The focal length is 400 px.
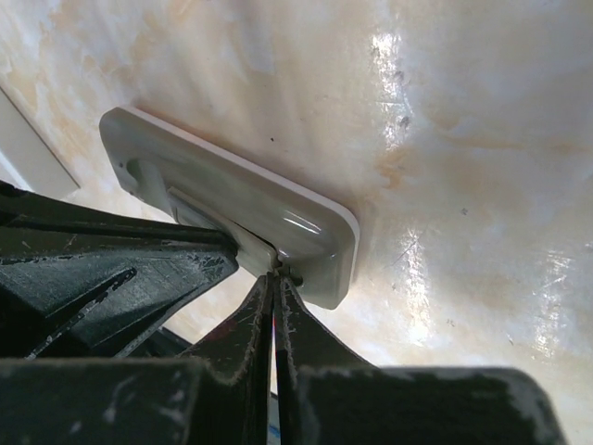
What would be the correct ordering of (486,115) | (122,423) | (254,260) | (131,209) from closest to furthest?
1. (122,423)
2. (486,115)
3. (254,260)
4. (131,209)

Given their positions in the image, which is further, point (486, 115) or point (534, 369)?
point (534, 369)

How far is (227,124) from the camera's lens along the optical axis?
0.504 ft

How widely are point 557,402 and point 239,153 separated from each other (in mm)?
142

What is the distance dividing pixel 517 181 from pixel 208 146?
0.108 meters

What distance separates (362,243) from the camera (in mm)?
146

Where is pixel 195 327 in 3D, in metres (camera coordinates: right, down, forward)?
(-0.086, 0.089, 0.336)

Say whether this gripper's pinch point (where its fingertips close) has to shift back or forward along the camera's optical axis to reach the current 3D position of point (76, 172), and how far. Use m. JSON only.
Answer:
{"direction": "forward", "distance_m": 0.142}

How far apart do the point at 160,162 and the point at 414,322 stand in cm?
12.0

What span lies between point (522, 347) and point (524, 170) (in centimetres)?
6.4

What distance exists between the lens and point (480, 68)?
0.089 meters

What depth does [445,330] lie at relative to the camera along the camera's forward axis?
0.479 feet

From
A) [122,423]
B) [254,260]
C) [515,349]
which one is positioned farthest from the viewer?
[254,260]

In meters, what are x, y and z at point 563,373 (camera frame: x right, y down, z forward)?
(0.082, 0.046, 0.124)

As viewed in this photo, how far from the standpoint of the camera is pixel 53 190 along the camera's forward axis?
294 mm

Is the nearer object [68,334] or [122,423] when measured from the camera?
[122,423]

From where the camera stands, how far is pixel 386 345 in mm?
174

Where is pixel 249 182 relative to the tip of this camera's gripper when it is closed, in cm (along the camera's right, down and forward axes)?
(-0.8, -3.6, -0.6)

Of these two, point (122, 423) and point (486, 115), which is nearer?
point (122, 423)

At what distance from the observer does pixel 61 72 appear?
213mm

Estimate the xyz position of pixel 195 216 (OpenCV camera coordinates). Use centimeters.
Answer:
(-4.2, -0.3, 16.6)

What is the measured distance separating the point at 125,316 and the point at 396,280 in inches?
3.98

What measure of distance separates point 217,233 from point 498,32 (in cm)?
10.9

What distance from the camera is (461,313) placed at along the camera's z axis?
0.446ft

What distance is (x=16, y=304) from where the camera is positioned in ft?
0.434

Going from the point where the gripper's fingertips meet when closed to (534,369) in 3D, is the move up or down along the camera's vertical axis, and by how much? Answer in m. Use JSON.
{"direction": "down", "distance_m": 0.026}

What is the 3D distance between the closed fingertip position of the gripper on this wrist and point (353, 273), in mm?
33
